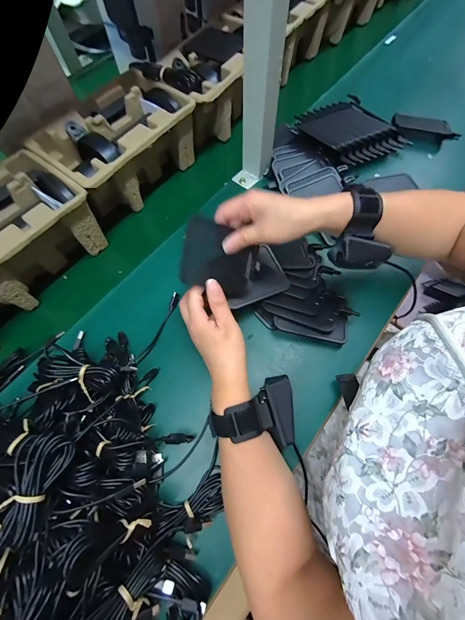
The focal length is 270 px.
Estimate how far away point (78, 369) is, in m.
0.291
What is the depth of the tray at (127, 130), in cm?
44.7
